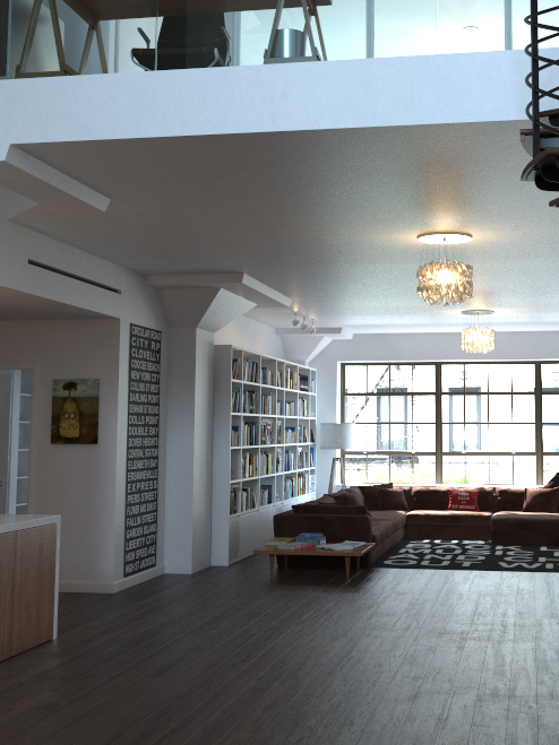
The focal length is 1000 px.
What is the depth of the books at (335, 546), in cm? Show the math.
Edge pixels: (317, 549), (353, 546)
Physical size ≈ 37.0 cm
Apparent size = sqrt((353 - 317)^2 + (549 - 546)^2) = 36 px
Distance from the camera = focal length * physical size / apparent size = 1000 * 37.0 / 36 = 1027.8 cm
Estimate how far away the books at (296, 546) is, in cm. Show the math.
Edge pixels: (277, 545), (315, 545)
Physical size ≈ 39.6 cm
Apparent size = 315 - 277 = 38 px
Distance from the camera = focal length * physical size / apparent size = 1000 * 39.6 / 38 = 1042.1 cm
